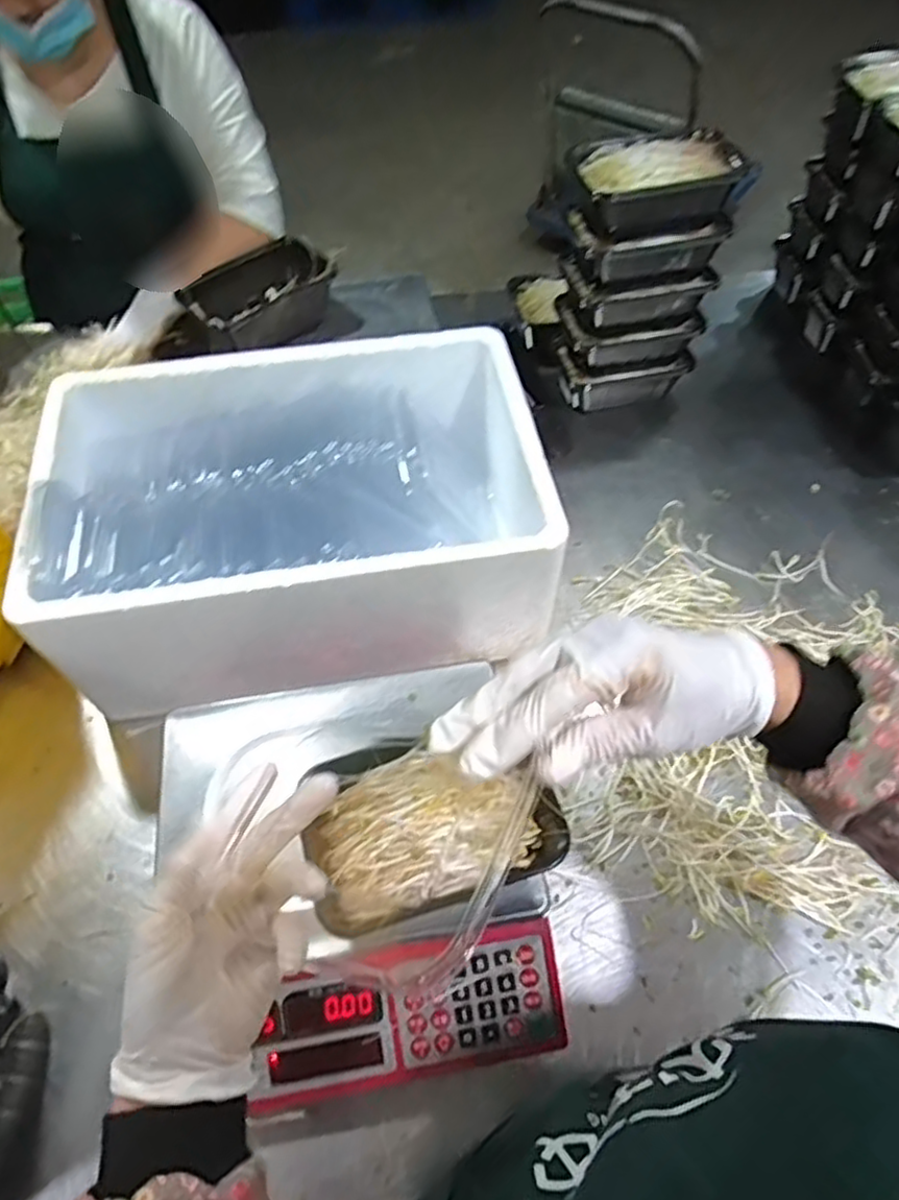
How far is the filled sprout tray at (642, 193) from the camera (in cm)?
77.6
